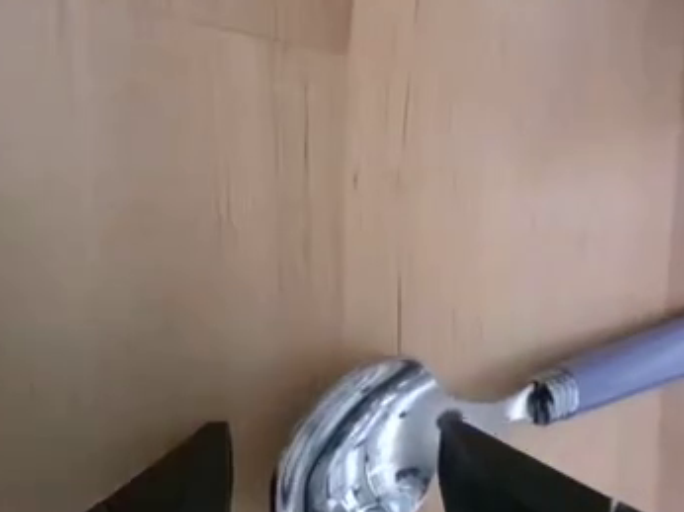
Input: Which direction and how far sideways to align the fingertips with the silver spoon @ (352,461)? Answer in a sentence.
Output: In the left-right direction, the silver spoon @ (352,461) is displaced from the claw by 0.2 centimetres to the right.
Input: What depth would a depth sensor at the camera report for the silver spoon @ (352,461)? Answer in a sentence.
Output: The distance between the lens and the silver spoon @ (352,461) is 11.4 centimetres.
